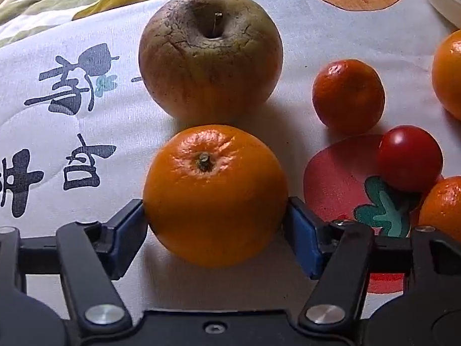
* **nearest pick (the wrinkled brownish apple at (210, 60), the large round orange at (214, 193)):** large round orange
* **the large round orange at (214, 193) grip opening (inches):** 2.0
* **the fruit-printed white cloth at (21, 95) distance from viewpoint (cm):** 24.4
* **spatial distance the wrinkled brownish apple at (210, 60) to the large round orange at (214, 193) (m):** 0.065
